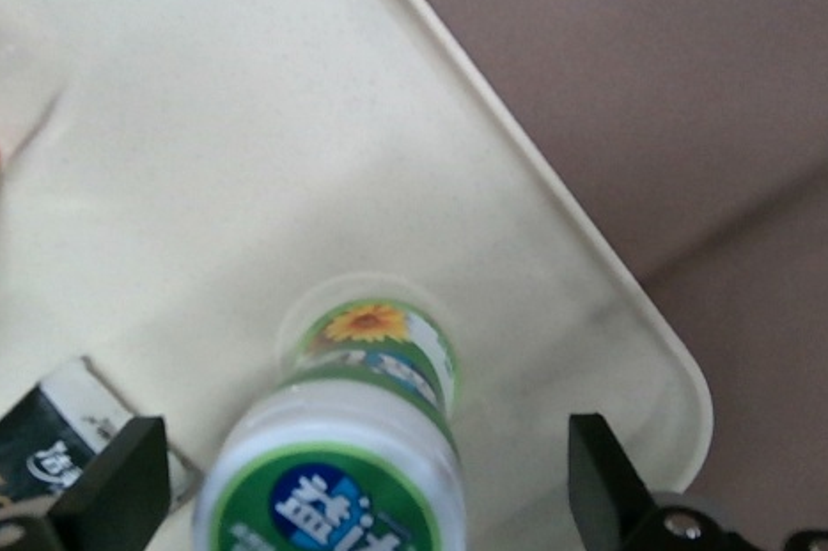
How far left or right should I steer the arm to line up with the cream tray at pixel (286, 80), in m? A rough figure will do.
Estimate: 0.03 m to the left.
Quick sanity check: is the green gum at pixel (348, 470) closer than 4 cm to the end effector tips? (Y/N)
Y
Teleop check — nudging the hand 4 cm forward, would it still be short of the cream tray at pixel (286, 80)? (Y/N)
Y
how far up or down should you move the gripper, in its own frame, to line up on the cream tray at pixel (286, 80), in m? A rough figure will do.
The gripper should go 0.08 m up.
